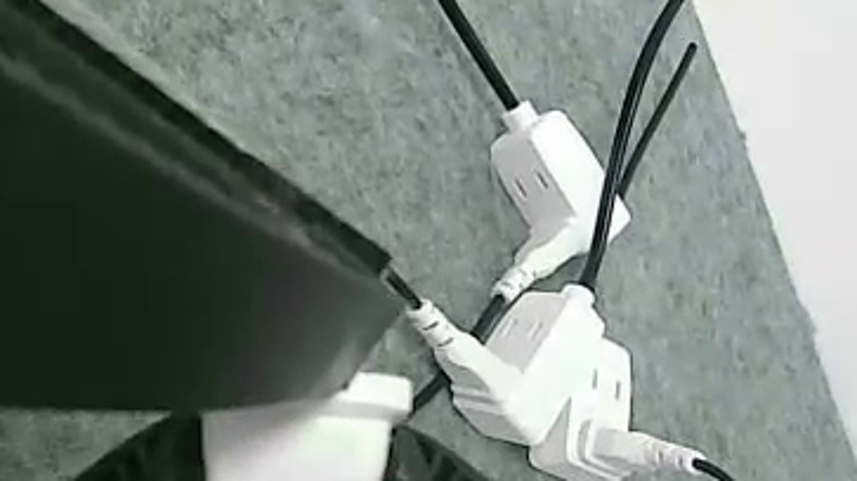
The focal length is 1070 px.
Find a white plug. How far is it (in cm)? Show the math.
Position in the image: (546, 166)
Opposite edges: (546, 113), (549, 274)
Size in the image = √((549 - 546)² + (274 - 113)²) = 161 px
Actual size ≈ 5.8 cm
Depth = focal length × actual size / size in the image = 1070 × 5.8 / 161 = 38.5 cm
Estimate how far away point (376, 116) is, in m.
0.376
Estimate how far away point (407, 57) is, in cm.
39.3
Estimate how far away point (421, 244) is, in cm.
37.1
